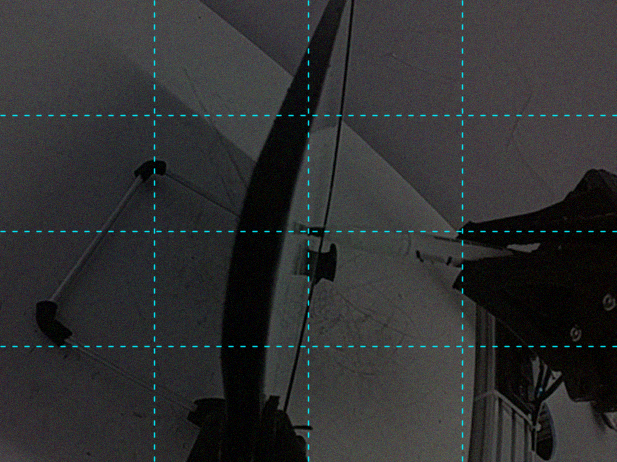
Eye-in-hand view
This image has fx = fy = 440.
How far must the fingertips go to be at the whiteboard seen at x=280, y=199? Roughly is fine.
Approximately 7 centimeters

